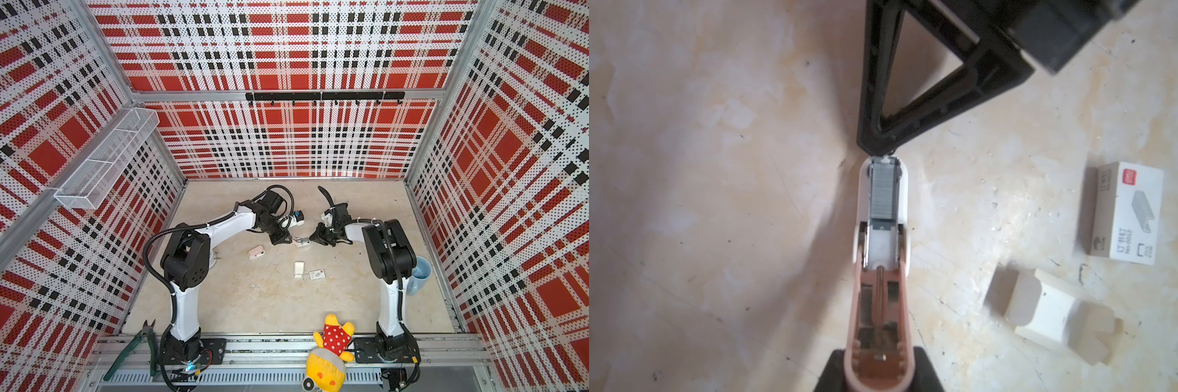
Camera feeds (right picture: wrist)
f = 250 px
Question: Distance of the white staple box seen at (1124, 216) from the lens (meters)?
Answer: 0.149 m

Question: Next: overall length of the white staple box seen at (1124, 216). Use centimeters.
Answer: 5.5 cm

